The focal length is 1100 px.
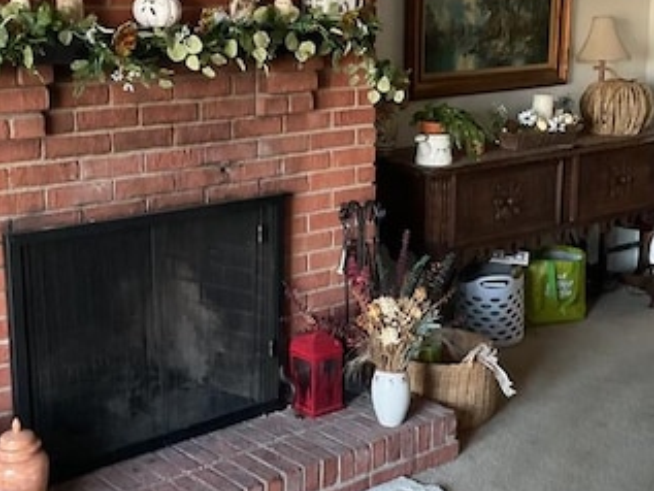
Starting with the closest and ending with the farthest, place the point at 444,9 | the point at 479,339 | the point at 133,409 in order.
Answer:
the point at 133,409 < the point at 479,339 < the point at 444,9

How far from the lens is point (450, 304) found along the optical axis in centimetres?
453

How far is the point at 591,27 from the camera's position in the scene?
5341 millimetres

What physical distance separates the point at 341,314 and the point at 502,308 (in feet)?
3.65

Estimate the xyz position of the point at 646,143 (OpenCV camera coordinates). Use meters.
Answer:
(1.47, -0.47, 5.04)

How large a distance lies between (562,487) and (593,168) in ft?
6.24

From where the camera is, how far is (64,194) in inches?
117

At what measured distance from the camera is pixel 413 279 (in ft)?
11.8

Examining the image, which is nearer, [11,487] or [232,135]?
[11,487]

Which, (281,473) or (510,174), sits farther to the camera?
(510,174)

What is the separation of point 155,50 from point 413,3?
6.27ft

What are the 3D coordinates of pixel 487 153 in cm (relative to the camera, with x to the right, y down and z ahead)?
(66, -38, 450)

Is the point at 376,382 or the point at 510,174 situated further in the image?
the point at 510,174

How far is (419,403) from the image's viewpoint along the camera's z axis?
355 cm

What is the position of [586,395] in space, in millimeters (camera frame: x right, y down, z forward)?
(954, 547, 4070)

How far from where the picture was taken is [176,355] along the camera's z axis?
330 cm

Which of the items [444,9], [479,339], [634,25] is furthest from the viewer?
[634,25]

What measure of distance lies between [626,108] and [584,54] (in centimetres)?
39

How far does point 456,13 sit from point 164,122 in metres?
2.09

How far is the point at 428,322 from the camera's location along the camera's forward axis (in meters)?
3.42

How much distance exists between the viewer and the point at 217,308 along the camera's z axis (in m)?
3.37

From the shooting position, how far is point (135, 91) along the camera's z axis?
3.02 meters

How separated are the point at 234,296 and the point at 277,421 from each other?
0.41m
